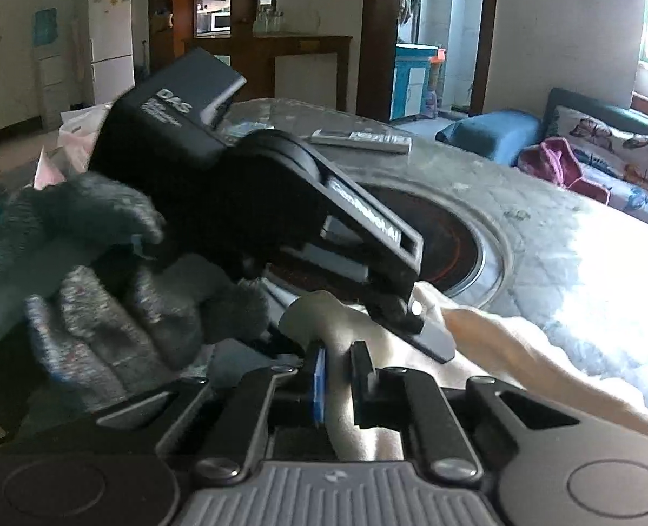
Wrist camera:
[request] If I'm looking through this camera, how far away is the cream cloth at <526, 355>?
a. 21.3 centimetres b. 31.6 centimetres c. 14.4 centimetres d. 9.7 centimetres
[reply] a.
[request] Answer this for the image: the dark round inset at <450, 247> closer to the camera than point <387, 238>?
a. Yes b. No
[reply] b.
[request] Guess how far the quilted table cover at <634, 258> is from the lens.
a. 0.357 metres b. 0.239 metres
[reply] a.
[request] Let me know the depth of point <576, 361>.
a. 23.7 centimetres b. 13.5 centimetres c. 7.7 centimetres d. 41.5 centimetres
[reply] a.
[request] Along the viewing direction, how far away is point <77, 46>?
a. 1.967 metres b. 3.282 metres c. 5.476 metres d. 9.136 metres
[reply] b.
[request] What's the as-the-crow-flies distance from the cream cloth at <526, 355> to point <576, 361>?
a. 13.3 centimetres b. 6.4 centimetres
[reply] b.
